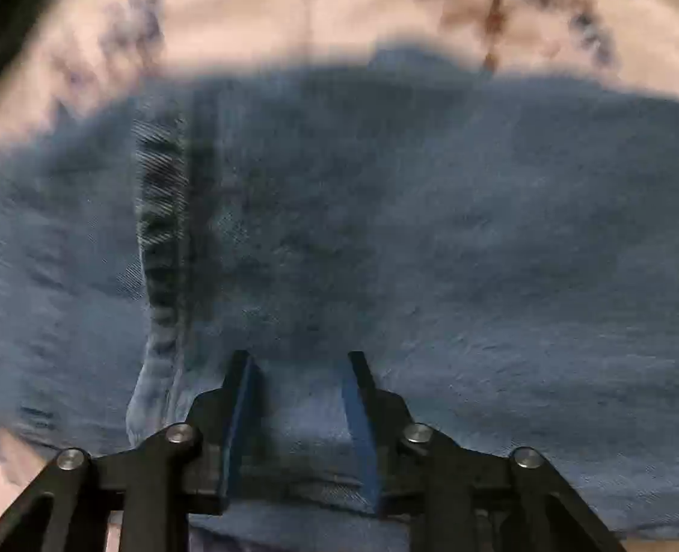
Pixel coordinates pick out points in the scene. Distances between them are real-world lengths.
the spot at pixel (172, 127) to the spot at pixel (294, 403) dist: 4.0in.
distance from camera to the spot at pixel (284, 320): 4.5in.
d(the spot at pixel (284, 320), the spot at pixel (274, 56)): 3.7in.
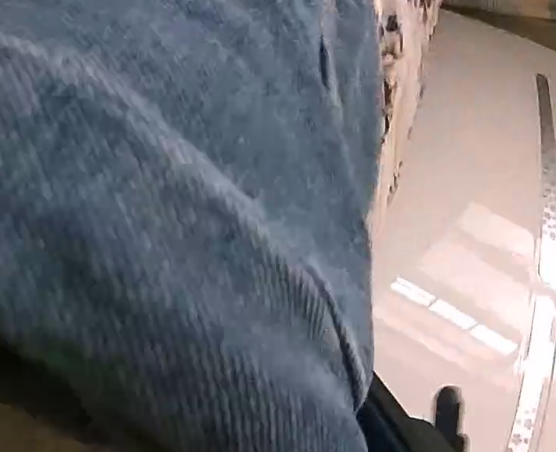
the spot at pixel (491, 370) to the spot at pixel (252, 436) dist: 27.4in.
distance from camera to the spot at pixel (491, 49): 47.9in.
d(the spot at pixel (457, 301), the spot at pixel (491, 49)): 33.6in.
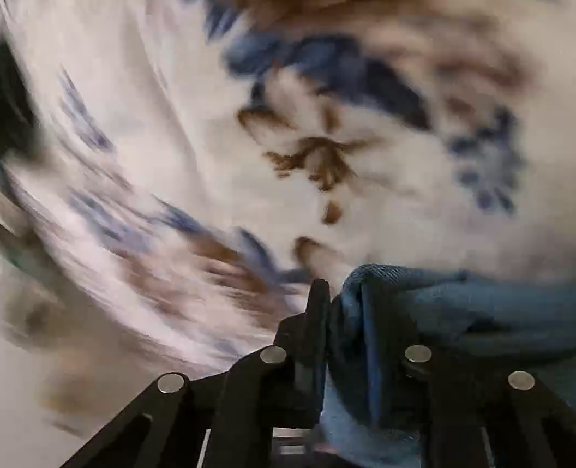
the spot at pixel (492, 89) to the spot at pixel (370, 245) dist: 3.1in.
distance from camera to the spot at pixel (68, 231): 13.6in.
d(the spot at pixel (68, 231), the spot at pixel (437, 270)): 15.5in.
